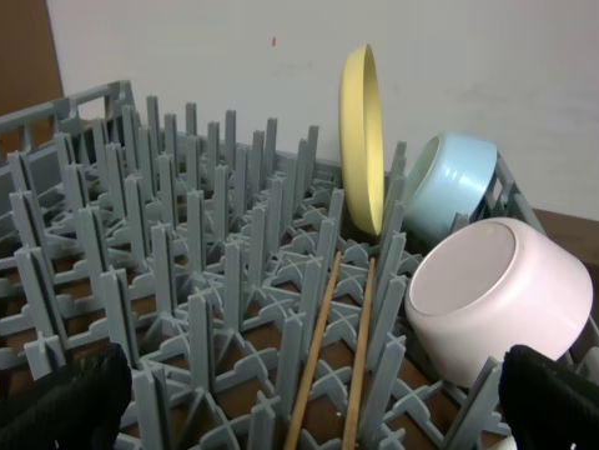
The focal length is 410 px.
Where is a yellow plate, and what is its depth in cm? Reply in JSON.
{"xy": [360, 139], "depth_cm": 32.2}
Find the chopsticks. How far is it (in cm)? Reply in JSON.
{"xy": [360, 338], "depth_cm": 29.9}
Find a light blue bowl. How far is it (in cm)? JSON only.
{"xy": [451, 188], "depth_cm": 35.6}
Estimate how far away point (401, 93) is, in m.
0.548
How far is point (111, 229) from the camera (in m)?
0.387
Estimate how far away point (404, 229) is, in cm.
40.3
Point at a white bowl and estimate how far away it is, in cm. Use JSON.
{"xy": [501, 300], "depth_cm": 22.2}
